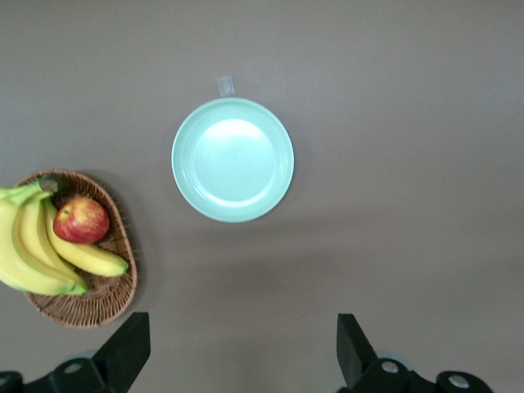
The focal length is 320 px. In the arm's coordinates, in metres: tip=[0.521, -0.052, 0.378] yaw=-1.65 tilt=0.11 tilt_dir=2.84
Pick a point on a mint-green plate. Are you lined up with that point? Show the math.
Mint-green plate: pixel (232, 159)
Where the gripper would land: (263, 192)
Error right in the image ~ -0.053 m
Error up in the image ~ 0.057 m
Image right, in the arm's axes = (cos(yaw), sin(yaw)) = (cos(-1.65), sin(-1.65)) = (-0.079, -0.997)
Image up, in the arm's axes = (-sin(yaw), cos(yaw)) = (0.997, -0.079)
Move = error right * image right + error up * image up = -0.053 * (-0.079, -0.997) + 0.057 * (0.997, -0.079) = (0.061, 0.048) m
Goal = tip + move = (0.521, -0.052) + (0.061, 0.048) = (0.582, -0.004) m
Length of the move = sqrt(0.061**2 + 0.048**2) = 0.078 m
Lined up (within 0.02 m)? 0.078 >= 0.02, so no
